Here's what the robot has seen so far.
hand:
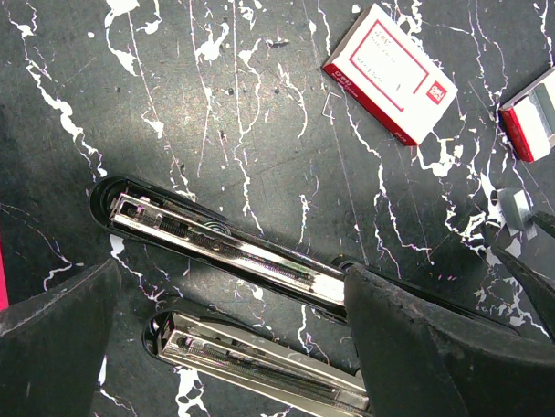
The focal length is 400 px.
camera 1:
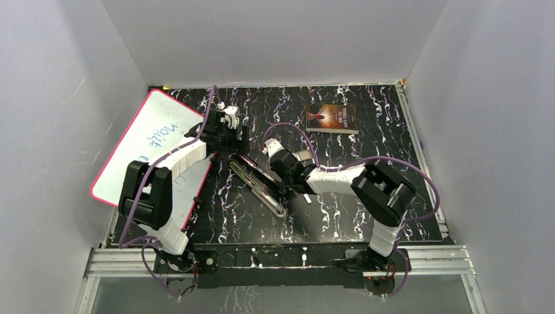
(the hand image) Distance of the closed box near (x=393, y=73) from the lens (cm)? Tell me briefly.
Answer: Estimated at 20.8 cm.
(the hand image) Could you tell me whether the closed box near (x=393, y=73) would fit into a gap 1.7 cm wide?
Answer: No
